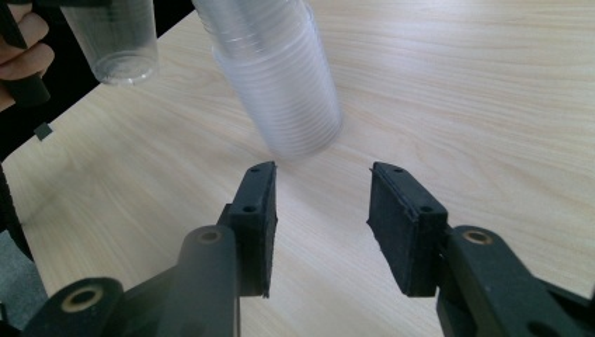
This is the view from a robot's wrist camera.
Input: Does point column 358, row 284 lie beyond 80 millimeters of the camera? Reply YES or NO.
Output: YES
Input: Estimate how far from the lens point column 334, row 179 is. In mm, please.
Output: 222 millimeters from the camera.
Input: Of the two, point column 399, row 47 and point column 235, row 238, which one is farther back?
Output: Point column 399, row 47 sits farther back.
Input: Would you say point column 313, row 296 or point column 69, row 209 is farther from the camera?
Output: Point column 69, row 209 is further.
